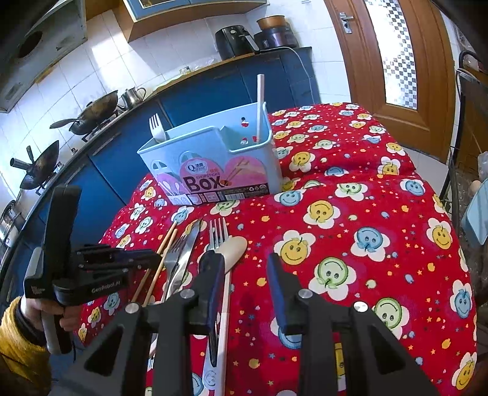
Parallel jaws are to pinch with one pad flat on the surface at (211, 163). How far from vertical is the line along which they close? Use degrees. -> 89
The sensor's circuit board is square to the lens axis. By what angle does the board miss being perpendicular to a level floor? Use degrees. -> 38
